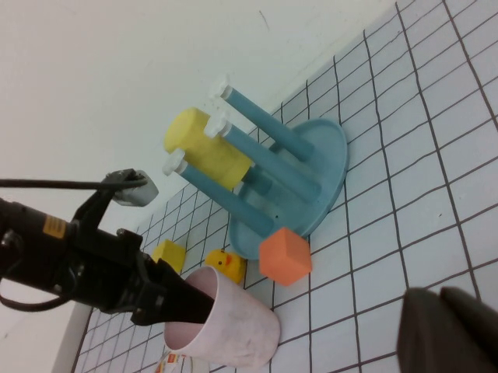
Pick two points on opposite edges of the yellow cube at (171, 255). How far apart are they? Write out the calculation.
Physical size ~ 4.1 cm
Endpoints: (156, 248), (184, 261)
Size in pixels = sqrt((184 - 156)**2 + (261 - 248)**2) = 31 px
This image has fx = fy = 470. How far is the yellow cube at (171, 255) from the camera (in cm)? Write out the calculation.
Depth = focal length * physical size / size in pixels = 470 * 4.1 / 31 = 62.2 cm
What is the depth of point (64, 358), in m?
0.778
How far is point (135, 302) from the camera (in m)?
0.367
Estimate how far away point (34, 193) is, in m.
0.788
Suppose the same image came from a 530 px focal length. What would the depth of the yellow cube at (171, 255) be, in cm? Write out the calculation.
Depth = focal length * physical size / size in pixels = 530 * 4.1 / 31 = 70.1 cm
